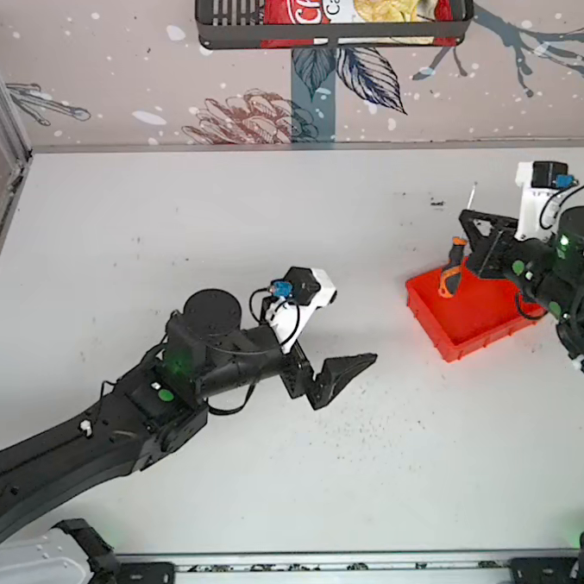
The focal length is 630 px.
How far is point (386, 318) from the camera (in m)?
0.989
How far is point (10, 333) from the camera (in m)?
0.979
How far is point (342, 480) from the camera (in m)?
0.841
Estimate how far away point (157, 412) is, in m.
0.593
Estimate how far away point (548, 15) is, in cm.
106.5
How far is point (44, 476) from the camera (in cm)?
48.9
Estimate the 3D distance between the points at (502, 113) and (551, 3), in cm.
24.8
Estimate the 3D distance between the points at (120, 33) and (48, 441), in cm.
75.3
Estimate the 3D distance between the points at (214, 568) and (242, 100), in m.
0.776
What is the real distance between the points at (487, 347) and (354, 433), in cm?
24.7
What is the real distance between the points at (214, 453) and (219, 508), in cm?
7.0
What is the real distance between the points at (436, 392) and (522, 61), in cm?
61.7
